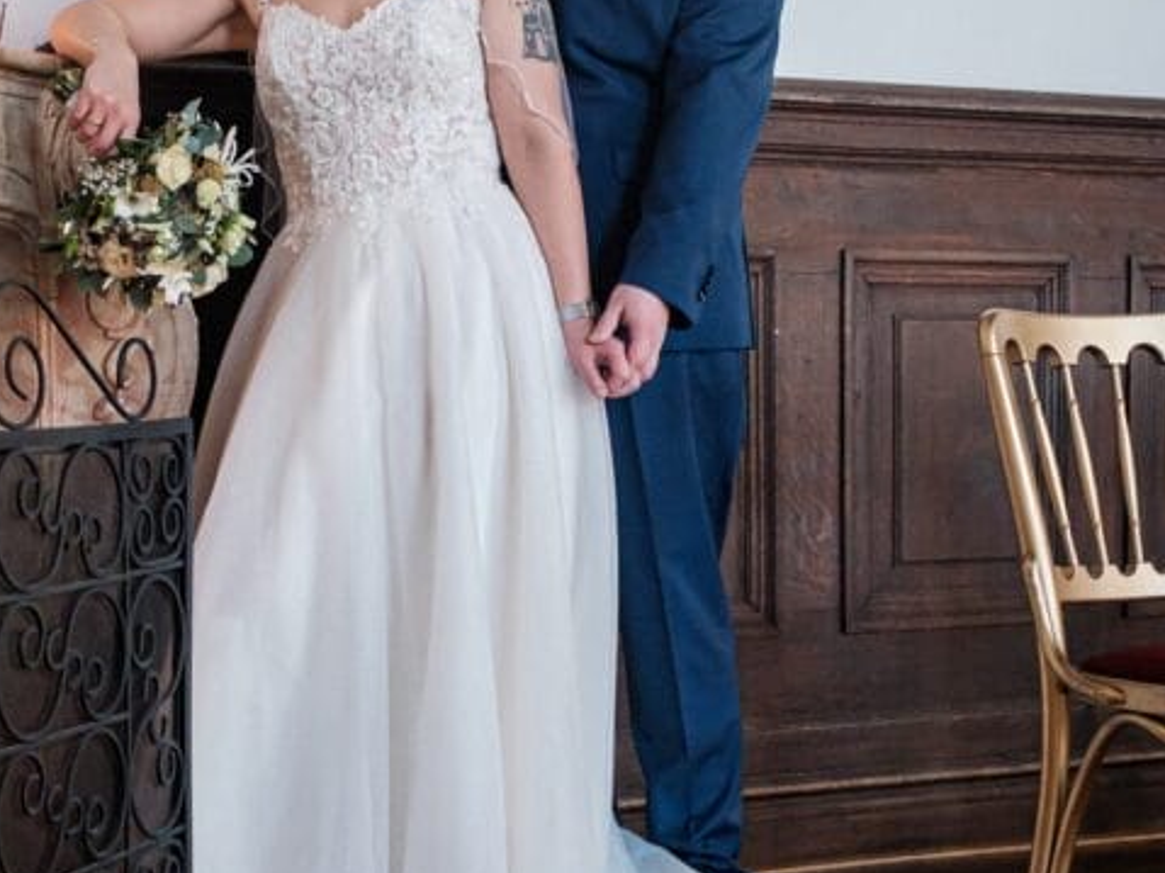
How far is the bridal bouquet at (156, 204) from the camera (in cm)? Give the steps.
Edges: (191, 101), (190, 305)
Real size: about 25.6 cm
Apparent size = sqrt((191 - 190)^2 + (305 - 101)^2) = 204 px
Focal length: about 2500 px
Distance from the camera = focal length * real size / apparent size = 2500 * 25.6 / 204 = 313.7 cm
